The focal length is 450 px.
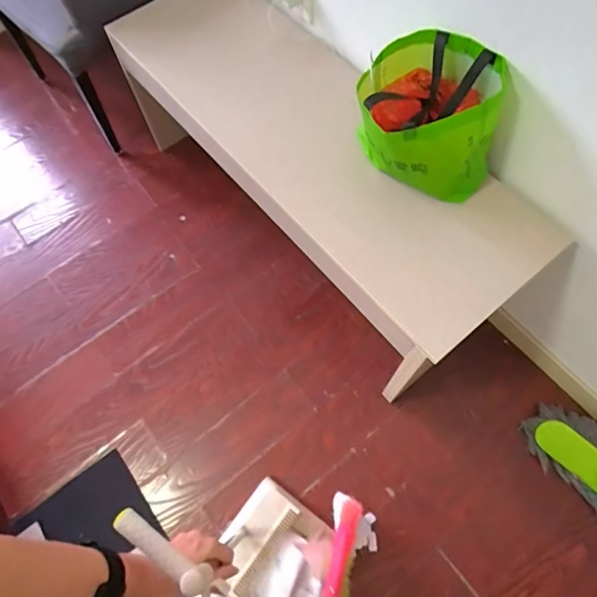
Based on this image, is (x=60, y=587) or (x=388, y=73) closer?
(x=60, y=587)

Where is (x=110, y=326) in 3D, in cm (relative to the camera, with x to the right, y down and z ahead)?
(-59.2, 8.9, 142.6)

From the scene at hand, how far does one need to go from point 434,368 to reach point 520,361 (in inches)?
9.32

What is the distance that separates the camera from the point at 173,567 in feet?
1.52

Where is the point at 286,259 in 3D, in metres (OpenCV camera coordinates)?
(-0.039, -0.127, 1.462)

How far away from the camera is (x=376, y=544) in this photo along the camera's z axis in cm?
114.9

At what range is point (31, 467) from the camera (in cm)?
127.4

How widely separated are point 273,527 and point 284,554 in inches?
2.50

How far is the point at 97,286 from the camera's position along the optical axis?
58.30 inches

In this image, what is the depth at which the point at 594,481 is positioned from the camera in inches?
46.70

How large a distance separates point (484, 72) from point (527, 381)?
0.83m

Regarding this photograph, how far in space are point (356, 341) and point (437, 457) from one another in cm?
39.2

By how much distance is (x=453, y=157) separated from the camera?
88.3 cm

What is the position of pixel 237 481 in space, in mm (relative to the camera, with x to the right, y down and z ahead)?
(-164, 495, 1222)

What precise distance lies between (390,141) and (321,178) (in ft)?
2.72

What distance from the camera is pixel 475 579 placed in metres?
1.13

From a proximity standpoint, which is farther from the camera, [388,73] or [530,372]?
[530,372]

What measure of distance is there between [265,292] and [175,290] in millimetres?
294

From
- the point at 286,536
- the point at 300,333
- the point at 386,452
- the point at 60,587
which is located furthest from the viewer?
the point at 300,333

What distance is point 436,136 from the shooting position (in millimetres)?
830

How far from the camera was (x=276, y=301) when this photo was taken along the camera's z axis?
143.6 cm

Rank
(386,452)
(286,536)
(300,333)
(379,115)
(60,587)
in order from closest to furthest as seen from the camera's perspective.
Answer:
(60,587), (379,115), (286,536), (386,452), (300,333)

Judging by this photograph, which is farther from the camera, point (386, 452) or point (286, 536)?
point (386, 452)
